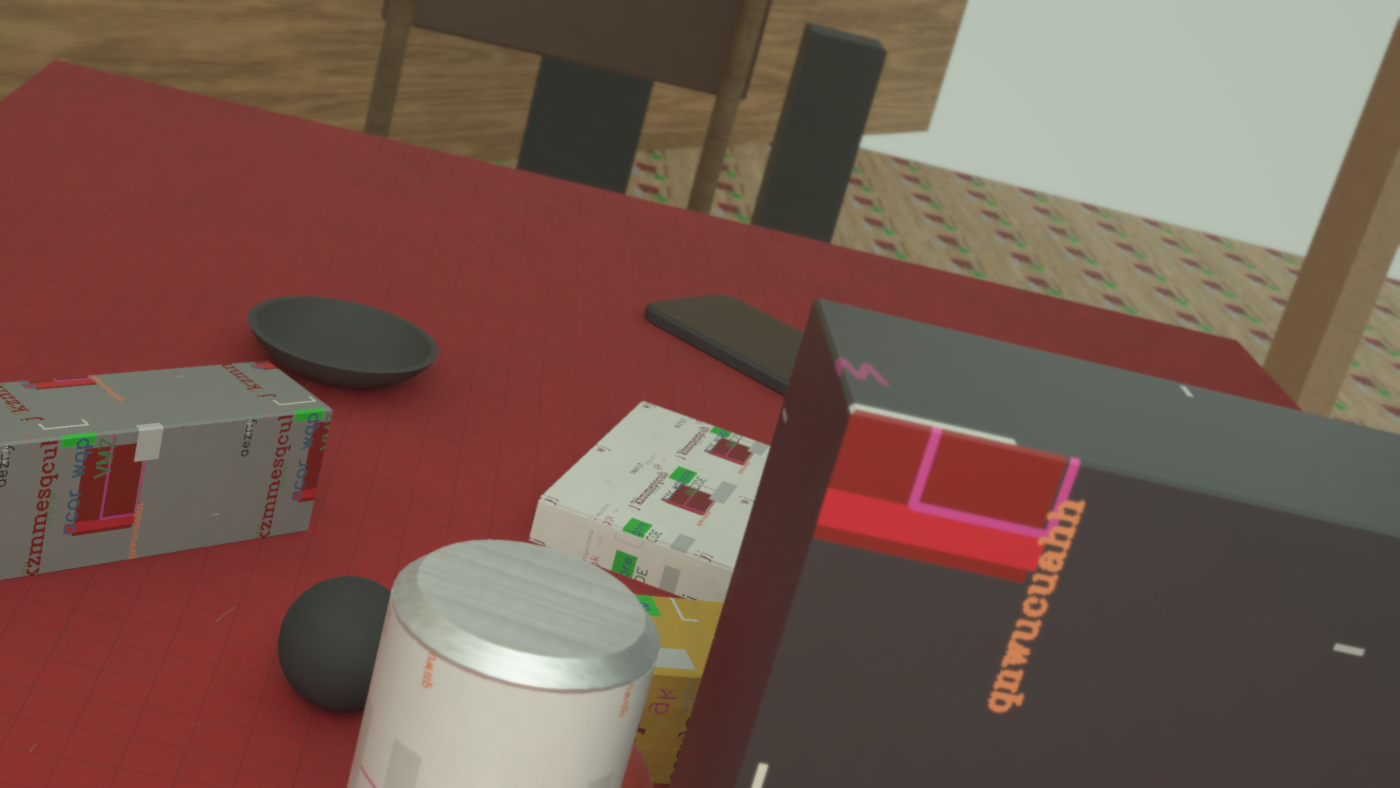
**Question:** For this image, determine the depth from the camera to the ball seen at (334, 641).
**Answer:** 533 millimetres

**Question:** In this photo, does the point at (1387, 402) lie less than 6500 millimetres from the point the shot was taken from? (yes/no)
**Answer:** Yes

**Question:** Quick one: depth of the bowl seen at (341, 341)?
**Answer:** 812 millimetres

